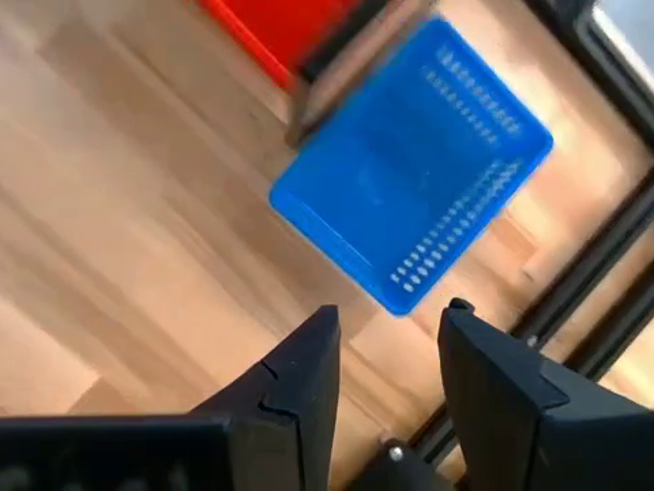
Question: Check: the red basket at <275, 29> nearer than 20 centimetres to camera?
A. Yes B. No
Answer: B

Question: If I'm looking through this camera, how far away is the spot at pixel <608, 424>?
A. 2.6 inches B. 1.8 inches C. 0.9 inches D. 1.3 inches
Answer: B

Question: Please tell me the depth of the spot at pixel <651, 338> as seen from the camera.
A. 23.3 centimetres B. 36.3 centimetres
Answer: B

